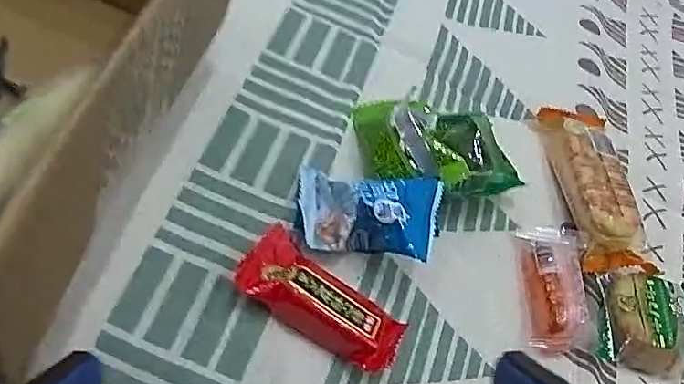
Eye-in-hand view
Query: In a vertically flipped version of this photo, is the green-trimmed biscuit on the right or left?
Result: Right.
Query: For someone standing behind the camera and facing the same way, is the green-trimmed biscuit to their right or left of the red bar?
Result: Right.
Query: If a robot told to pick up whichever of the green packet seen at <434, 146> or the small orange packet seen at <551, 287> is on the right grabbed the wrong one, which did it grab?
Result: The green packet.
